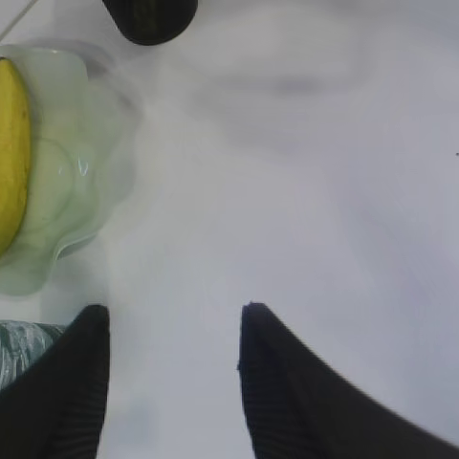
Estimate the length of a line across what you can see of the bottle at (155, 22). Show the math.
Physical size ≈ 6.6 cm
Opposite edges: (115, 22), (189, 22)
Size in pixels = 189 − 115 = 74 px
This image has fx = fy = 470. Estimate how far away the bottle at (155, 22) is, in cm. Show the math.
Depth = focal length × physical size / size in pixels = 470 × 6.6 / 74 = 41.9 cm
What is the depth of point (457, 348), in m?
0.305
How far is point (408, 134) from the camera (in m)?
0.347
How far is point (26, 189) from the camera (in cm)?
41.2
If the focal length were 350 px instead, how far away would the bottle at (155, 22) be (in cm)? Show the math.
Depth = focal length × physical size / size in pixels = 350 × 6.6 / 74 = 31.2 cm
